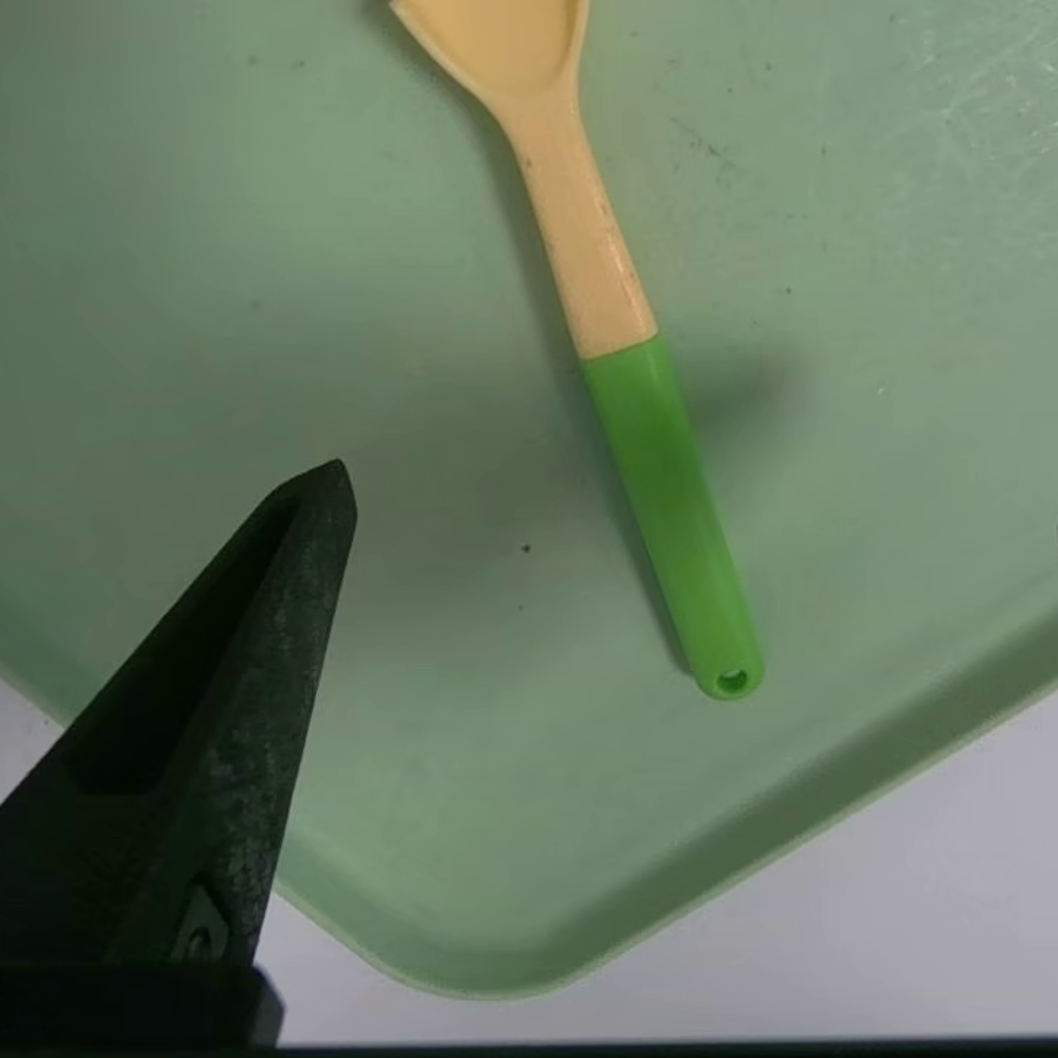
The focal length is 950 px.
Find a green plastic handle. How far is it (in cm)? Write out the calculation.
Position in the image: (632, 377)
Endpoints: (641, 534), (716, 511)
Apparent size = sqrt((716 - 641)**2 + (534 - 511)**2) = 78 px
Real size ~ 1.4 cm
Distance = focal length * real size / apparent size = 950 * 1.4 / 78 = 17.1 cm
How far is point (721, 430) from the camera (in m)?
0.177
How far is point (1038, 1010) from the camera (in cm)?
24.8
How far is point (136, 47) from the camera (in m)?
0.147
